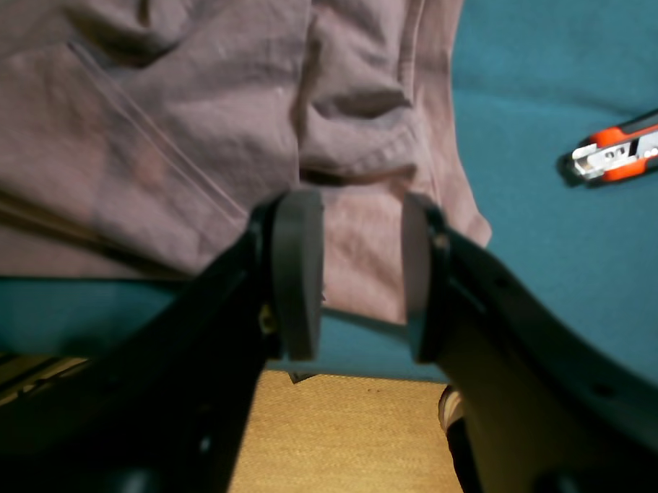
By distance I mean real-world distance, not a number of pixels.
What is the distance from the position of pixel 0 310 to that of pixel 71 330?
0.035 meters

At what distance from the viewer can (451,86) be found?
0.213 meters

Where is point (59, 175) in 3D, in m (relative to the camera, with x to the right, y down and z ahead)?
(-0.129, -0.035, 0.200)

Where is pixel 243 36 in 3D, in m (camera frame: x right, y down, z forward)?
(-0.040, -0.098, 0.187)

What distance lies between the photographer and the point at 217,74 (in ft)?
0.620

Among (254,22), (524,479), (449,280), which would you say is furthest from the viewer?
(254,22)

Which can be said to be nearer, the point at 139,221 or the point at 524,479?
the point at 524,479

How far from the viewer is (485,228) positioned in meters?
0.217

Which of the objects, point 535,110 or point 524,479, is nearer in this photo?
point 524,479

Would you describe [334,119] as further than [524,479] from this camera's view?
Yes

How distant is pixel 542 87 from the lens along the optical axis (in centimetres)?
21.9

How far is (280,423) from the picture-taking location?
97.4 cm

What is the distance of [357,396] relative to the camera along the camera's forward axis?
38.42 inches

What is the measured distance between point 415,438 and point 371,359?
896mm

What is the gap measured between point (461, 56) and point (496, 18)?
0.100 feet

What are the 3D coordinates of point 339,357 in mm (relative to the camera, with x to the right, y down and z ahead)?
(6, 62, 221)

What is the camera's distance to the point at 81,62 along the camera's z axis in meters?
0.197

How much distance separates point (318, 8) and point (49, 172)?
0.515 ft

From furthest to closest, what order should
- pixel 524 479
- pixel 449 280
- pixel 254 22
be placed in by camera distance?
1. pixel 254 22
2. pixel 449 280
3. pixel 524 479

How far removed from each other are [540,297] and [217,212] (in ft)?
0.619

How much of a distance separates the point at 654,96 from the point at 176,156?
276 millimetres

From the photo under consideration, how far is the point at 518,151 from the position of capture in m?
0.221

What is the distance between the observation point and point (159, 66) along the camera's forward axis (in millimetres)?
191
